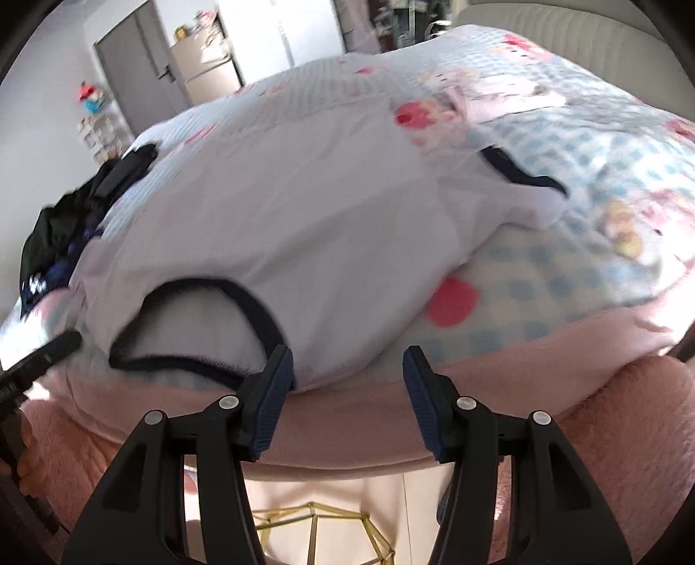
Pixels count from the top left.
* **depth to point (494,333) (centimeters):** 12.3
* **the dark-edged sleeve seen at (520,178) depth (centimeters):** 17.1
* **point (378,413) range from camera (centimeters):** 11.8
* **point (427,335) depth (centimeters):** 13.3
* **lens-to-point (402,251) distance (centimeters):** 15.8
